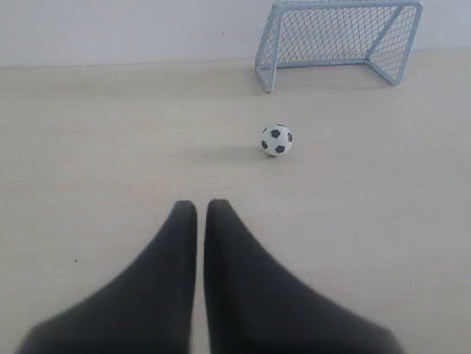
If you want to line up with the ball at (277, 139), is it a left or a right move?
Should be right.
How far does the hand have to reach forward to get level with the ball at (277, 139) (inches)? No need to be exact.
Close to 12 inches.
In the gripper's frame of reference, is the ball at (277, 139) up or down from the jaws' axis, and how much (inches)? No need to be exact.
Shift 3 inches down.
